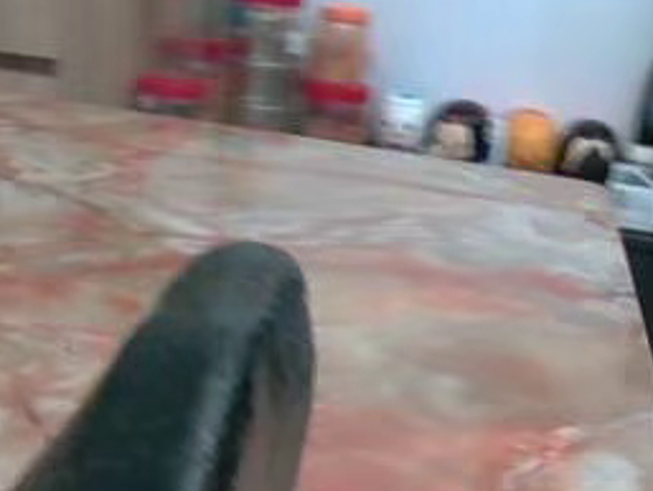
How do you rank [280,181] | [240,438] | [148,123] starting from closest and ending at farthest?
[240,438] < [280,181] < [148,123]

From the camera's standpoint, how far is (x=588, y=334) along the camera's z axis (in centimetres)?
52.7

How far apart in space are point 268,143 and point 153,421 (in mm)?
863

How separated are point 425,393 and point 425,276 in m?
0.172

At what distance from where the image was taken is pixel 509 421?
414mm

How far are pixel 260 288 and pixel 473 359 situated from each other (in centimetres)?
40.3

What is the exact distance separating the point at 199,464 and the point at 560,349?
1.500ft

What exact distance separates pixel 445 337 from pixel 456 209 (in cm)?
27.8

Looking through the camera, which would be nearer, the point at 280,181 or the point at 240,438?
the point at 240,438

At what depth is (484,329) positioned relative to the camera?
518 mm

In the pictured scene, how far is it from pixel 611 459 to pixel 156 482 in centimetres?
35.6

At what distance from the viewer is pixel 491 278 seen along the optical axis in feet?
1.987

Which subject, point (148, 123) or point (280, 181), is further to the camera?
point (148, 123)

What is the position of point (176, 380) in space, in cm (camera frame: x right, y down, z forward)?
(-1.0, 0.9, 6.9)

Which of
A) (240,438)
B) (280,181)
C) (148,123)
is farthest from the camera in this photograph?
(148,123)

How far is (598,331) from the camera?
53.3cm

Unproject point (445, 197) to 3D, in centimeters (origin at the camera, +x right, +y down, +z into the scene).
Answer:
(9.2, -3.6, 79.9)

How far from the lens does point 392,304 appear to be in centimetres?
54.4

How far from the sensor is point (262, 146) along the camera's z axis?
35.74 inches

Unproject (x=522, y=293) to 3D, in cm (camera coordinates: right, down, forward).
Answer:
(11.2, 2.8, 58.4)

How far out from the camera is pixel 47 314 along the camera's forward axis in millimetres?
478

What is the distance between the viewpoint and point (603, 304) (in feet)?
1.918
